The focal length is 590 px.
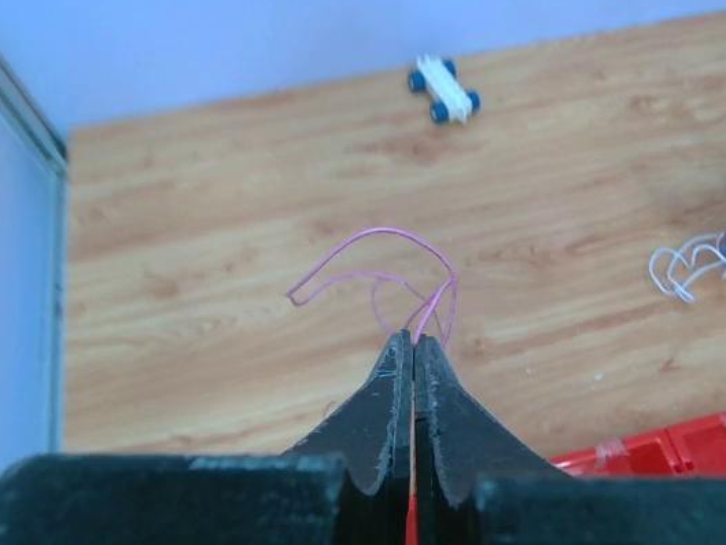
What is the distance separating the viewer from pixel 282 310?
0.64 metres

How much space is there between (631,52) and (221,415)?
2.373 ft

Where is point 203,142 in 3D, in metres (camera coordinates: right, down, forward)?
(-0.199, -0.165, 0.772)

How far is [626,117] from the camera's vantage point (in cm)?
75.1

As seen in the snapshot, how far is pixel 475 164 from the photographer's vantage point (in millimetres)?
727

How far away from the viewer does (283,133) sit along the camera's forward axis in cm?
77.1

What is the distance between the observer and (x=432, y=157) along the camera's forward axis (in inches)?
28.98

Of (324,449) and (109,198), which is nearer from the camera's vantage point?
(324,449)

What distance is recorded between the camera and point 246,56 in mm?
766

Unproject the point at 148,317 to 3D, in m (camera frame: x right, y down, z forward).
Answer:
(-0.224, 0.048, 0.649)

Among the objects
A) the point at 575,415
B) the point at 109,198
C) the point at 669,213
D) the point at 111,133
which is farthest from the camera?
the point at 111,133

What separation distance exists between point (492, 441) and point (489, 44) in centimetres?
83.2

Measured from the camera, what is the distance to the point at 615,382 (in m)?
0.57

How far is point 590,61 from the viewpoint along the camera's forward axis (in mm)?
807

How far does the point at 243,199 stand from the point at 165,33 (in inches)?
8.41

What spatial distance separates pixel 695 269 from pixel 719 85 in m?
0.31

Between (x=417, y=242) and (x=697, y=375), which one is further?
(x=417, y=242)

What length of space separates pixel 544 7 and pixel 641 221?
0.34m

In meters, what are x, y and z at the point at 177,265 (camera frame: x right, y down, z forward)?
(-0.203, -0.008, 0.679)

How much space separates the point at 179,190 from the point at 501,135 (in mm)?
404

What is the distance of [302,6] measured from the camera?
0.72 meters

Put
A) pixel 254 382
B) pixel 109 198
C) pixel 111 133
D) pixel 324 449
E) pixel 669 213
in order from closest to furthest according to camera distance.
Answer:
pixel 324 449 → pixel 254 382 → pixel 669 213 → pixel 109 198 → pixel 111 133

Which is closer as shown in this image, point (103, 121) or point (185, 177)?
point (185, 177)
